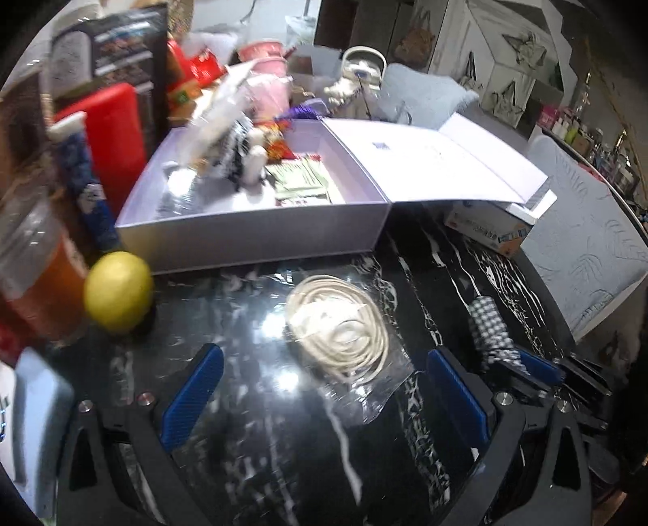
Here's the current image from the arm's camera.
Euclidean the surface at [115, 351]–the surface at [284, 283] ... 0.153 metres
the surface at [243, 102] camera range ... 0.197 metres
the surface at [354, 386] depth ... 0.155 metres
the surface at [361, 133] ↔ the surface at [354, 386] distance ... 0.295 metres
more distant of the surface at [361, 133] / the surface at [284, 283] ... The surface at [361, 133]
